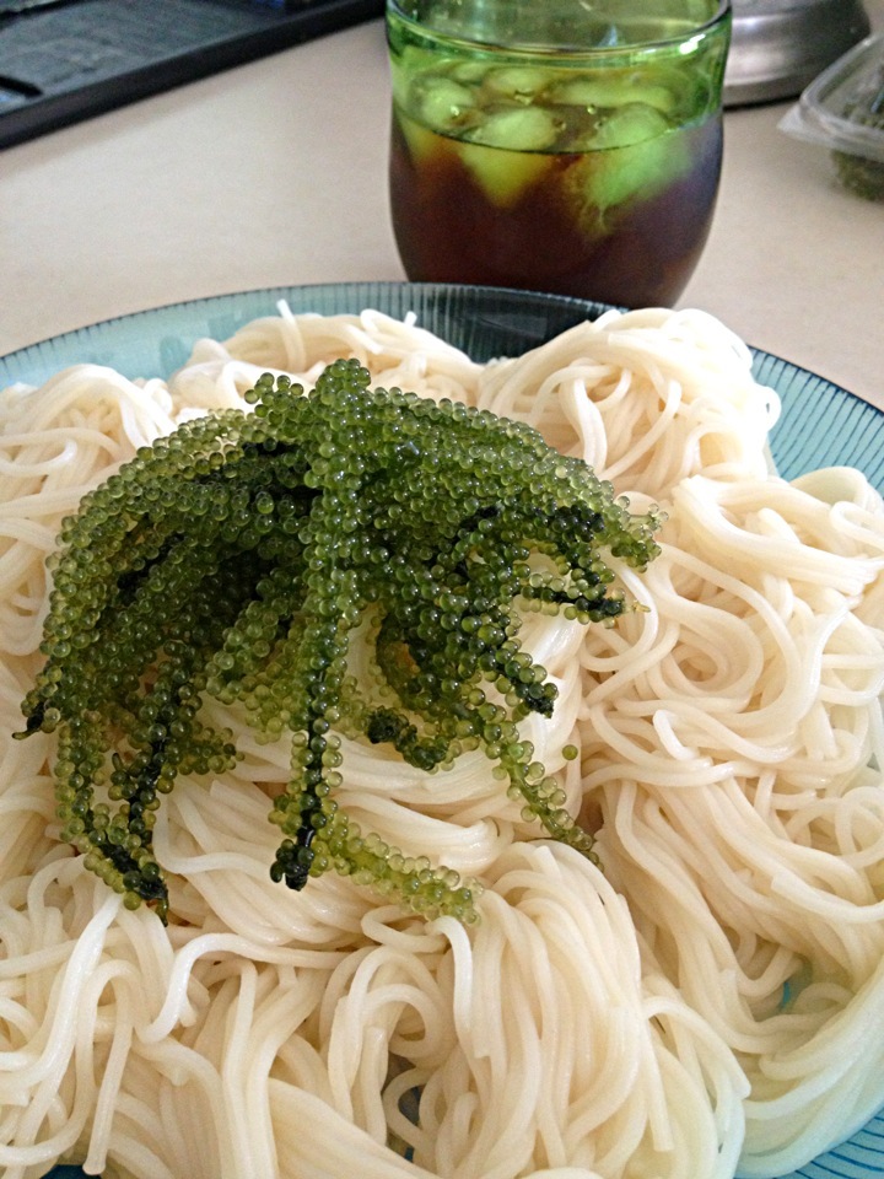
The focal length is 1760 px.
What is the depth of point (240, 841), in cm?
30.0
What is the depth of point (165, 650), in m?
0.295
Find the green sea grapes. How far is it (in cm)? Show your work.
Location: (298, 610)
Edges: (23, 733), (608, 493)
Size in pixels = √((608 - 23)² + (733 - 493)²) = 632 px
Physical size ≈ 10.5 cm
Depth = focal length · physical size / size in pixels = 1760 · 10.5 / 632 = 29.2 cm
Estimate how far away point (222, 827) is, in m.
0.303
